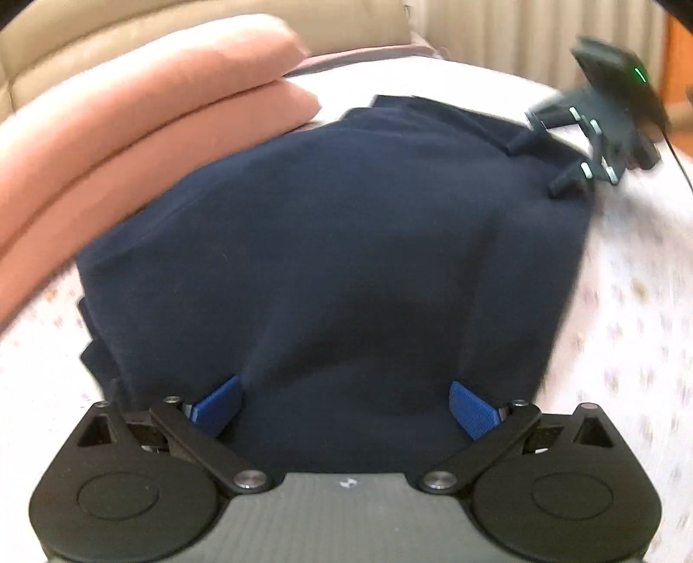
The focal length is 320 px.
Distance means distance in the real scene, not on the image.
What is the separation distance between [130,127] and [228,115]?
11.8 cm

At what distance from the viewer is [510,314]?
0.158m

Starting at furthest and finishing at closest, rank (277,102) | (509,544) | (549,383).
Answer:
(277,102) → (549,383) → (509,544)

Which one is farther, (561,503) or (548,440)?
(548,440)

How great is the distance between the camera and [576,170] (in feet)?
0.677

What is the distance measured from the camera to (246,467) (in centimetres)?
6.1

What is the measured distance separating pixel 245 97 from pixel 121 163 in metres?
0.164

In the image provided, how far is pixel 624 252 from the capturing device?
198 millimetres

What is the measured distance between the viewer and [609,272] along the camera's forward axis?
186 millimetres

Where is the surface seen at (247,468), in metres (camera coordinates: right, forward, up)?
(-0.022, 0.061, -0.035)

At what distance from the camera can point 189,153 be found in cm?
29.6

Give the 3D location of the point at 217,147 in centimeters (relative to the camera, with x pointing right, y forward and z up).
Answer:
(-15.0, 31.4, 17.8)

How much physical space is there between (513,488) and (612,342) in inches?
6.46

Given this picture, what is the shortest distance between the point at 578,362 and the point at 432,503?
0.149 m

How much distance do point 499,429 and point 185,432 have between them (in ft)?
0.268

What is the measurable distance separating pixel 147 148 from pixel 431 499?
1.244 feet

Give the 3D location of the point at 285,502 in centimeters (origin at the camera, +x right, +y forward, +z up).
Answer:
(-1.2, 5.0, -3.6)

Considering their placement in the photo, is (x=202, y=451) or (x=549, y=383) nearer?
(x=202, y=451)

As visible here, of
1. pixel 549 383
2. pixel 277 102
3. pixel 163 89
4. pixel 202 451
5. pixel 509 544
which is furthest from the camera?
pixel 277 102

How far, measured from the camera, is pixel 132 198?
27.3cm

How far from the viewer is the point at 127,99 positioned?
21.2 centimetres

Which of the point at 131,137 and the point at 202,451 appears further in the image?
the point at 131,137

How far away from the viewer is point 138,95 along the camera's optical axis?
0.219 m
